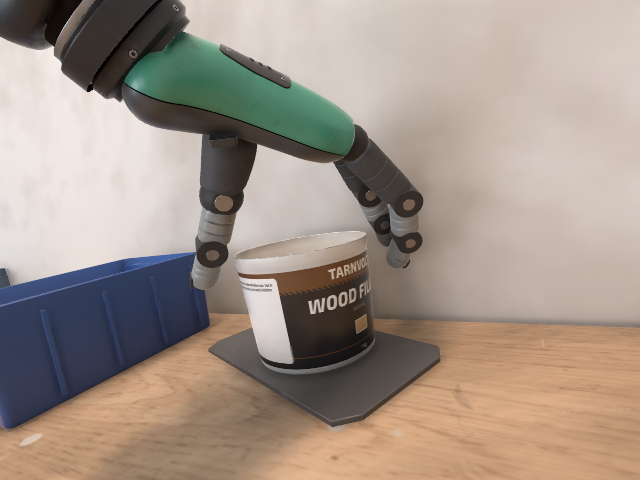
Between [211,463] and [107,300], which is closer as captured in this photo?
[211,463]

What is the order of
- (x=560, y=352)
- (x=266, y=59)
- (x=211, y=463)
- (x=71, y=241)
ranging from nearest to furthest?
(x=211, y=463), (x=560, y=352), (x=266, y=59), (x=71, y=241)

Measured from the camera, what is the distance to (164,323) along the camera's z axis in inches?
14.21

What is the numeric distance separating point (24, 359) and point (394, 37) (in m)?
0.39

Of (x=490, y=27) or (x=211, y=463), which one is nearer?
(x=211, y=463)

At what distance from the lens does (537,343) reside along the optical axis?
0.25 metres

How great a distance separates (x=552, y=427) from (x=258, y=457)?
0.15 m

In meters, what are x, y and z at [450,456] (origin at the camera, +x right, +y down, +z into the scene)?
(0.061, 0.101, 0.164)

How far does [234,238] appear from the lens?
0.43 meters

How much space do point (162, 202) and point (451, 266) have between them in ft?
1.27

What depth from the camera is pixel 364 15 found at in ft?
1.01

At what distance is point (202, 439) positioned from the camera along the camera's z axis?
20.7cm

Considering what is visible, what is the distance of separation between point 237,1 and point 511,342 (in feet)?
1.35

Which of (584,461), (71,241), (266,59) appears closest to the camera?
(584,461)

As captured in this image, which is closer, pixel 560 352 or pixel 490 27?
pixel 560 352

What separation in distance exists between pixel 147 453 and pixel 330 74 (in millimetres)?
328

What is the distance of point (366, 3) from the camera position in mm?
307

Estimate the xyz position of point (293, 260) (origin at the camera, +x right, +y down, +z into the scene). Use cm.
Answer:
(-1.8, 1.4, 23.7)

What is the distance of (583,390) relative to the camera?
0.19 meters

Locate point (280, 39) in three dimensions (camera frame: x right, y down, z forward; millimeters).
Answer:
(-40, -201, 354)

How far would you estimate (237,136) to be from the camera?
0.20 meters

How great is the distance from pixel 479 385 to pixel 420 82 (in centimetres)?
23.7

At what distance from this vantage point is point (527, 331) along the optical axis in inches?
10.74
